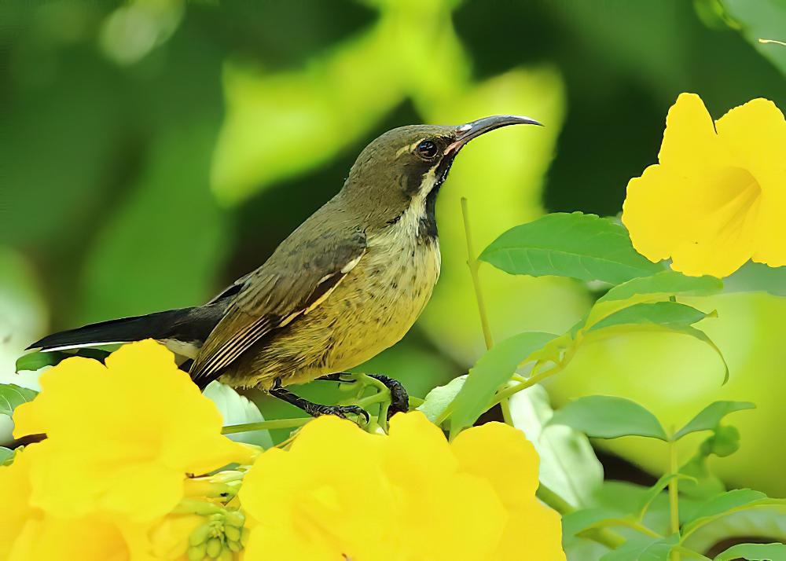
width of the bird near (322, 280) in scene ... 4.7 cm.
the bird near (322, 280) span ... 12.5 cm.
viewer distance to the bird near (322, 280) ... 30.1 cm.
